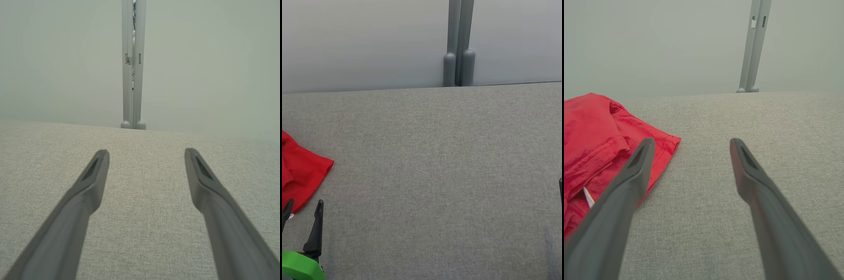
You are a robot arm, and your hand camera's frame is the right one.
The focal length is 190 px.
How far is the point at <648, 128> from me, looking through this camera?
=> Around 9.5 in
How far is the point at <680, 38> from me, looking through this camera?
=> Around 22.5 in
How far is the point at <618, 67> from me, looking through this camera?
=> Around 23.3 in
How far is the point at <667, 190> from me, looking through this camera?
=> Around 8.1 in
How far is the point at <603, 23> from me, looking through this camera?
=> Around 20.0 in
